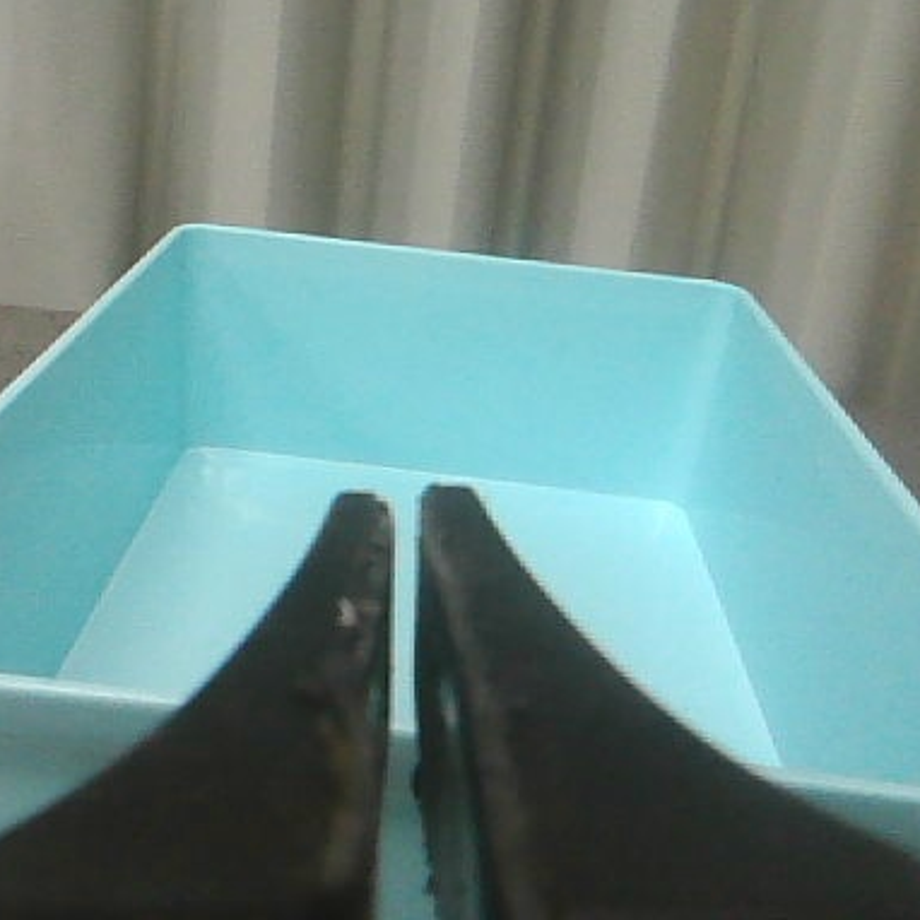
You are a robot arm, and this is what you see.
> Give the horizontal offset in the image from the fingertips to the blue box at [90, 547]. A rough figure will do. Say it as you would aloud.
ninety-nine millimetres left
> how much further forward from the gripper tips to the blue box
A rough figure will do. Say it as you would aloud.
two hundred forty millimetres
